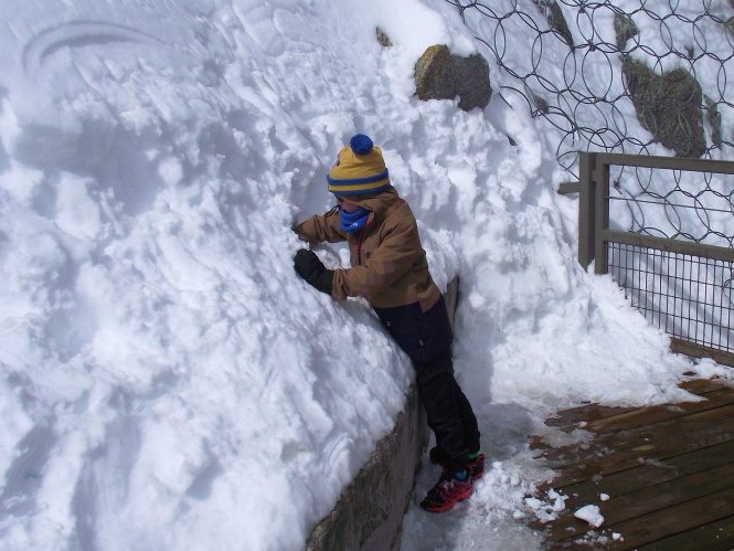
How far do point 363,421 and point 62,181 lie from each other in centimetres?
99

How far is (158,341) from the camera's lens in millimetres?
2045

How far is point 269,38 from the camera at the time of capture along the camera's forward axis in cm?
375

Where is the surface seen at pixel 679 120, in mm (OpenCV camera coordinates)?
(2140, -1061, 5691)

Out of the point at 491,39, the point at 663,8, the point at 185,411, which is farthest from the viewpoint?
the point at 663,8

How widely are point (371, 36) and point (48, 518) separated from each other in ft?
10.6

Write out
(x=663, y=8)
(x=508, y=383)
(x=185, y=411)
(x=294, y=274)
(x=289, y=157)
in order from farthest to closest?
(x=663, y=8), (x=508, y=383), (x=289, y=157), (x=294, y=274), (x=185, y=411)

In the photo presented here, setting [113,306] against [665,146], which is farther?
[665,146]

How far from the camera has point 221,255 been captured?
7.87 ft

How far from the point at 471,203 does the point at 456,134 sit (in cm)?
46

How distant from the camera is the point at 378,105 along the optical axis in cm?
391

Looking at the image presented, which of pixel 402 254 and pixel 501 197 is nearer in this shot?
pixel 402 254

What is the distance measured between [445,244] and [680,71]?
315 centimetres

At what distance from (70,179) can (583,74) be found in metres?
4.09

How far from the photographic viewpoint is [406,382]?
2727mm

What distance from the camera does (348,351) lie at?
247 cm

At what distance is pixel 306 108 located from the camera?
3536 millimetres

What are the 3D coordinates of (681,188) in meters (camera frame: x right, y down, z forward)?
(2.04, -0.57, 5.38)

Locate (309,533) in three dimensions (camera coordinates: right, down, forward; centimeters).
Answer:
(-12, 55, 185)

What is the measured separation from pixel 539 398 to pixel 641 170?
2.25m

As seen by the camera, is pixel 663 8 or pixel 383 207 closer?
pixel 383 207

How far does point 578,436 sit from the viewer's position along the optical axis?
3277mm

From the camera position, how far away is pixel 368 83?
3.99 meters
